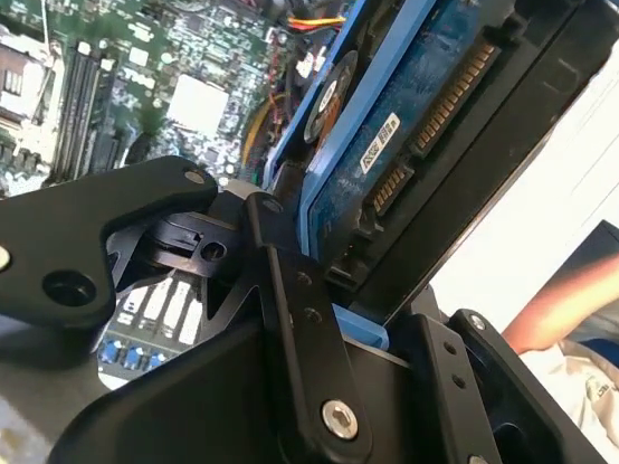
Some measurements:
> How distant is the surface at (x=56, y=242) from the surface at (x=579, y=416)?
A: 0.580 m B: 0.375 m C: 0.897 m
C
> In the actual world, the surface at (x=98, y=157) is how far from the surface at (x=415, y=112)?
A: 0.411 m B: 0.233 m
A
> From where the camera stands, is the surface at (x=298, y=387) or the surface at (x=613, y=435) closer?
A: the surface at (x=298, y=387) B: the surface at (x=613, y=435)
A
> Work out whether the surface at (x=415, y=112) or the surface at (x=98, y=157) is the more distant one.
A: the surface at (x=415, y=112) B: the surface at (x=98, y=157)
B
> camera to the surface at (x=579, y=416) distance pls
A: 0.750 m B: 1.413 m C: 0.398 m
A
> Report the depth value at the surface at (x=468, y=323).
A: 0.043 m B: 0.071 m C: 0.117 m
C
